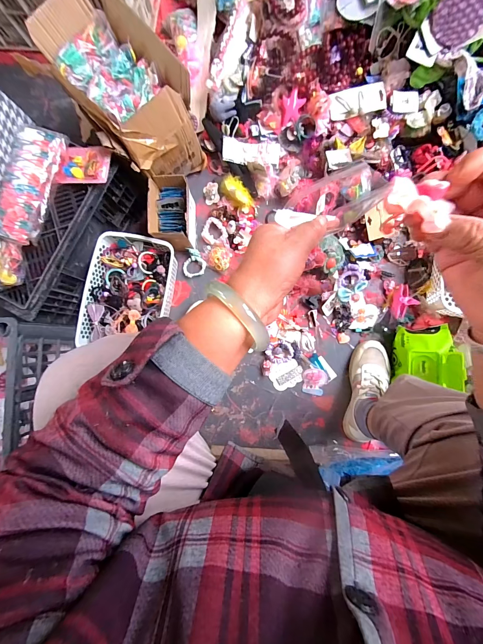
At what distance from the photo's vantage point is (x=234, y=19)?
0.702 metres

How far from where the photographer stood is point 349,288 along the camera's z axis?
0.732 meters

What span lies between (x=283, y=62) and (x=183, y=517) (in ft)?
3.082

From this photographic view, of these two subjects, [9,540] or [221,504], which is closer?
[9,540]

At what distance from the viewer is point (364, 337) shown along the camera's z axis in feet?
2.399

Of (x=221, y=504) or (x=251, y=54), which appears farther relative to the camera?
(x=251, y=54)

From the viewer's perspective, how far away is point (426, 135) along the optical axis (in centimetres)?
74.6

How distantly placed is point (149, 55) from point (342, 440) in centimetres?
95.9

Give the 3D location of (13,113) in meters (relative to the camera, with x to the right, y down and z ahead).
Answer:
(-0.443, -0.407, 0.555)

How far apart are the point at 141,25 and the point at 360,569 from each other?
34.00 inches

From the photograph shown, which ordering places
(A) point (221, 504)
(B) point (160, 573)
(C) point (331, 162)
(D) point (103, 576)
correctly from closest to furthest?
1. (D) point (103, 576)
2. (B) point (160, 573)
3. (A) point (221, 504)
4. (C) point (331, 162)

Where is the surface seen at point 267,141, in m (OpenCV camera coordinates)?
(0.069, -0.480, 0.758)

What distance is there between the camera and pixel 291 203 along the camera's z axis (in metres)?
0.728

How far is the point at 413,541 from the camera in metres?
0.221

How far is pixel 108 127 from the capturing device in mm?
549

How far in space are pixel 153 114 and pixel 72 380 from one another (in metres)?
0.531

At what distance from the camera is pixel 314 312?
737 mm

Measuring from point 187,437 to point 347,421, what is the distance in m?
0.567

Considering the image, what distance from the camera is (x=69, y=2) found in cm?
57.7

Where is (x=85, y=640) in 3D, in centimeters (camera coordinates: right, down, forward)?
(-7.4, 15.1, 13.5)

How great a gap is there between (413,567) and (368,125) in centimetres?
86.4

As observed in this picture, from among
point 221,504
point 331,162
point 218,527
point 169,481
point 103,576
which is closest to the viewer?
point 103,576

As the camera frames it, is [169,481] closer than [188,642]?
No
